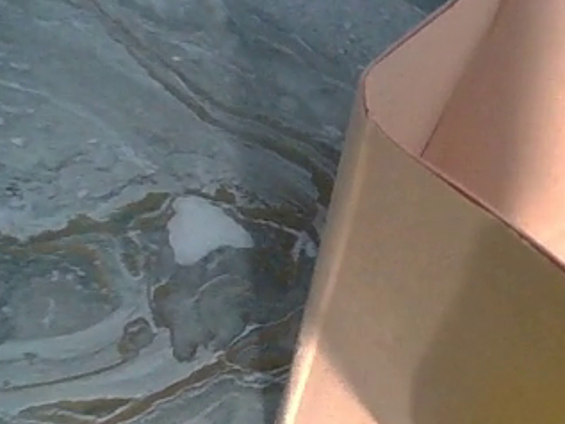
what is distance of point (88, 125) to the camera around 172 mm
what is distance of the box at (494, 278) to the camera around 78 mm
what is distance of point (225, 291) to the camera around 165 mm
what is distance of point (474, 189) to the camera around 119 mm
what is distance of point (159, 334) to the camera around 152 mm
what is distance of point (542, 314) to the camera around 75 mm
